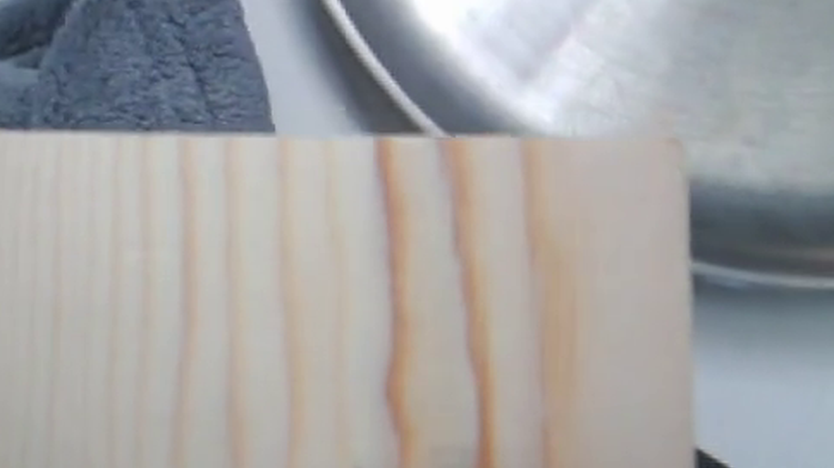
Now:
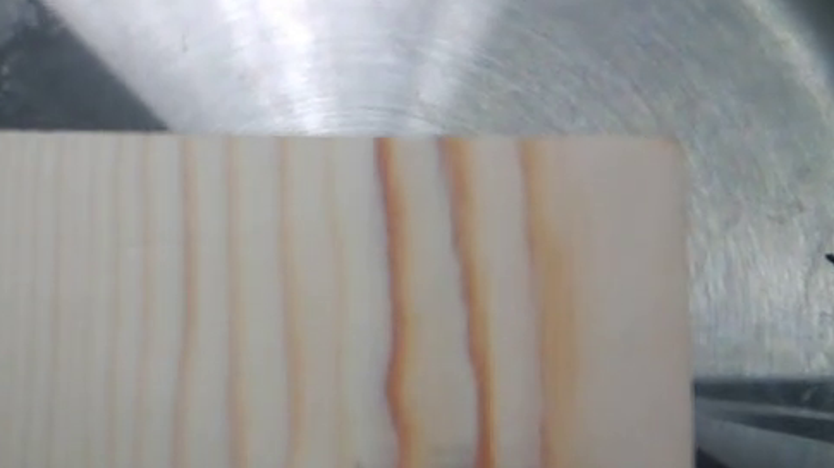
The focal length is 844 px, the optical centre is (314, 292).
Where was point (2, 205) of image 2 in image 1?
moved
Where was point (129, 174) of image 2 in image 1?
moved
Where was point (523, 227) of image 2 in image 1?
moved
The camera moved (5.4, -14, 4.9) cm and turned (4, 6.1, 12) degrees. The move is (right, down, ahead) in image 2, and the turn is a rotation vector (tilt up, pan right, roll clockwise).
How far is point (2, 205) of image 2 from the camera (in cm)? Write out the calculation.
In image 1: it moved, so can't triangulate
Estimated depth ≈ 8.3 cm
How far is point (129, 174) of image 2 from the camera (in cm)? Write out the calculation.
In image 1: it moved, so can't triangulate
Estimated depth ≈ 8.2 cm
